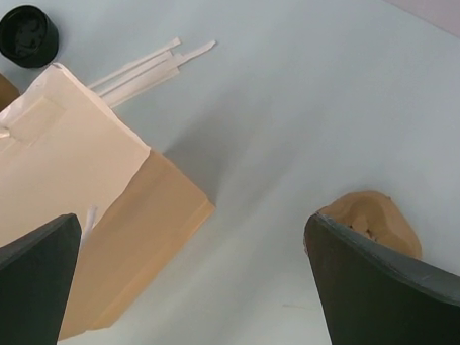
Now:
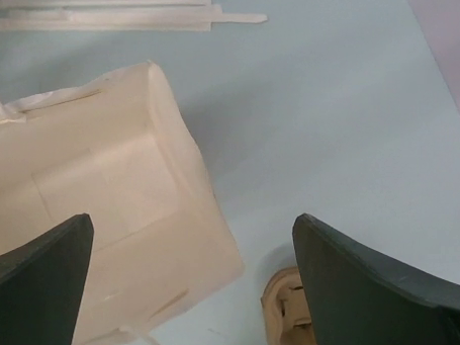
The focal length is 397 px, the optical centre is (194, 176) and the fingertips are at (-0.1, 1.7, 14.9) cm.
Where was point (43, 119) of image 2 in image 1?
[22, 131]
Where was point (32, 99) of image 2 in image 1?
[3, 114]
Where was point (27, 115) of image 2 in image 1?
[9, 130]
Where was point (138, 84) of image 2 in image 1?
[59, 82]
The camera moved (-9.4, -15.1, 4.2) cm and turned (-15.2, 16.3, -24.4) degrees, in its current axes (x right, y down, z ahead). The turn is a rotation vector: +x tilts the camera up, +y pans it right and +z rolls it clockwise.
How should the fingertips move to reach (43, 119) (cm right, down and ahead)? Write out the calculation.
Same point in image 1: (22, 131)
Lens distortion: small
Without the rotation = (22, 131) rotated by (15.2, -16.3, 24.4) degrees = (-88, -119)
Parallax in y = -119 - 119 = -238 px
Pixels from centre = -119 - 176 = -295 px
Depth = (focal length · move down - pixels from centre · move ahead) / parallax = (397 · (-15.1) - (-295) · 4.2) / (-238) = (-5994.7 - (-1239)) / (-238) = -4755.7 / (-238) = 20.0 cm
Right of the camera = (x - centre x) · depth / focal length = (43 - 194) · 20.0 / 397 = -7.6 cm
Down from the camera = (y - centre y) · depth / focal length = (119 - 176) · 20.0 / 397 = -2.9 cm
Offset = (right, down, depth) - fingertips = (-7.6, -2.9, 20.0) - (-0.1, 1.7, 14.9) = (-7.5, -4.6, 5.1) cm
Would closing now pinch that exact spot? no
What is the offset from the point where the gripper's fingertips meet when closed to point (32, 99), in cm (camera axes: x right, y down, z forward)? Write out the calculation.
Same point in image 1: (3, 114)
Lens distortion: small
Without the rotation = (3, 114) rotated by (15.2, -16.3, 24.4) degrees = (-109, -158)
Parallax in y = -158 - 99 = -257 px
Pixels from centre = -158 - 176 = -334 px
Depth = (focal length · move down - pixels from centre · move ahead) / parallax = (397 · (-15.1) - (-334) · 4.2) / (-257) = (-5994.7 - (-1402.8)) / (-257) = -4591.9 / (-257) = 17.9 cm
Right of the camera = (x - centre x) · depth / focal length = (32 - 194) · 17.9 / 397 = -7.3 cm
Down from the camera = (y - centre y) · depth / focal length = (99 - 176) · 17.9 / 397 = -3.5 cm
Offset = (right, down, depth) - fingertips = (-7.3, -3.5, 17.9) - (-0.1, 1.7, 14.9) = (-7.2, -5.2, 3.0) cm
Would closing now pinch that exact spot? no
